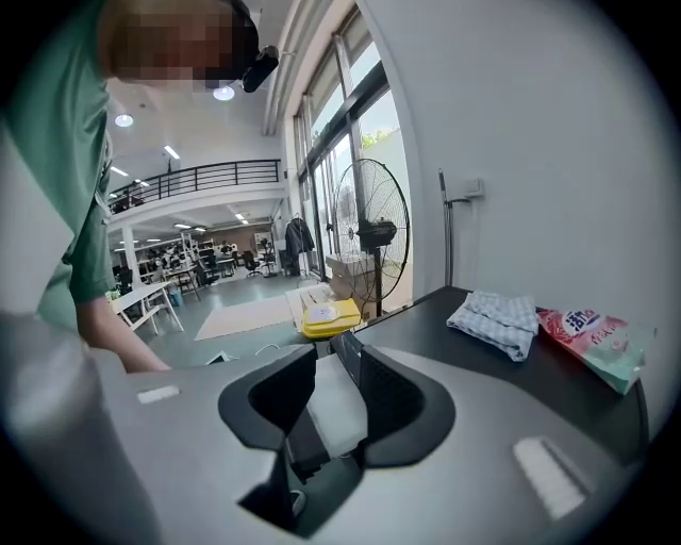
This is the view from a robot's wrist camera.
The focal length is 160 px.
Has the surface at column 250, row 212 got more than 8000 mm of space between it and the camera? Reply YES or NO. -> NO.
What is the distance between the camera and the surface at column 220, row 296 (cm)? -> About 308.9 cm.
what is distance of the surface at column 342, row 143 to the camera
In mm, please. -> Roughly 1856 mm from the viewpoint.
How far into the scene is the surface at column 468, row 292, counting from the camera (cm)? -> 42.1 cm.
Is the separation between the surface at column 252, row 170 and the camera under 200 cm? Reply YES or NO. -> NO.
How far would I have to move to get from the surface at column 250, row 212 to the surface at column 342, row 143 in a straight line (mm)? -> About 4152 mm, straight-line.
